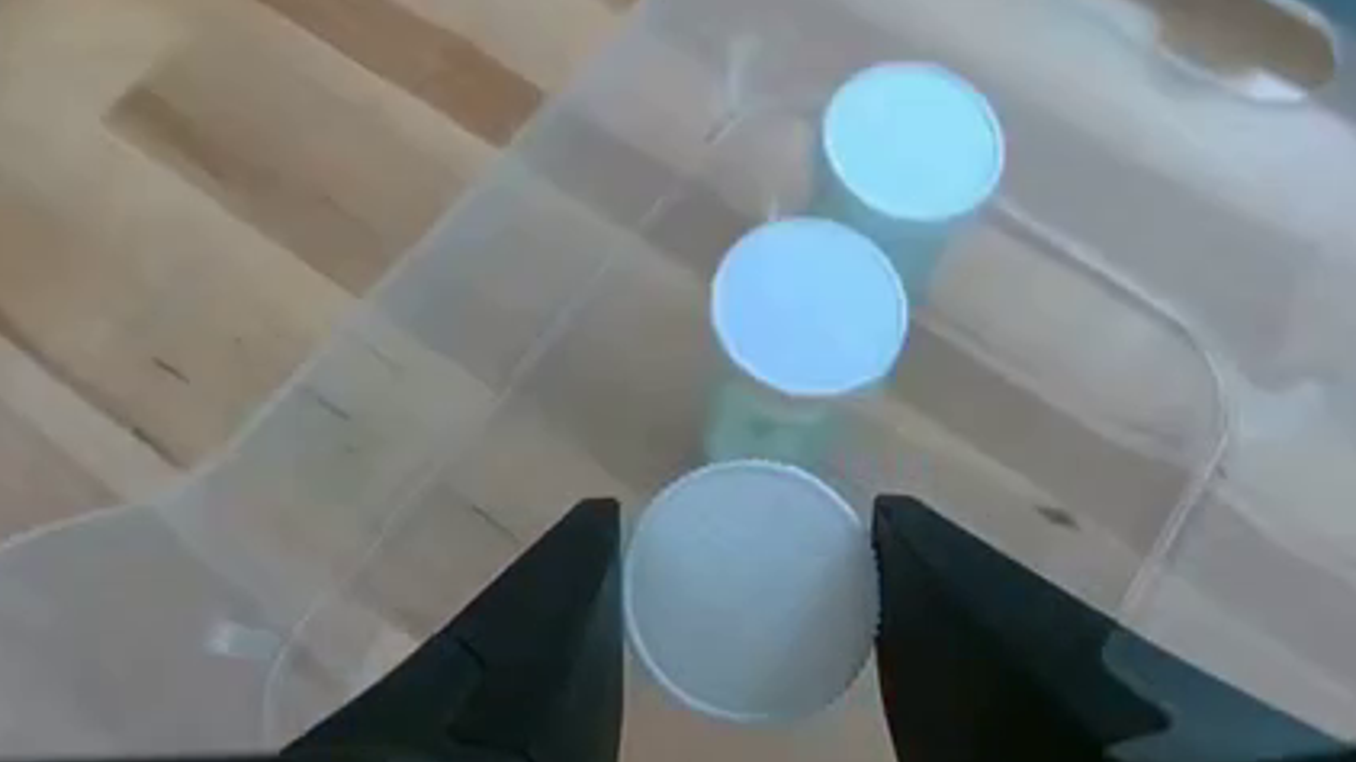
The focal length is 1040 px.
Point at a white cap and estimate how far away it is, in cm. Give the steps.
Pixel: (750, 561)
Edge pixels: (750, 461), (750, 721)
Size in pixels = 721 − 461 = 260 px
Real size ≈ 2.4 cm
Distance from the camera = focal length × real size ÷ size in pixels = 1040 × 2.4 ÷ 260 = 9.6 cm
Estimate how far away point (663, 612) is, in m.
0.10
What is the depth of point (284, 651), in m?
0.19
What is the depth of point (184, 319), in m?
0.20
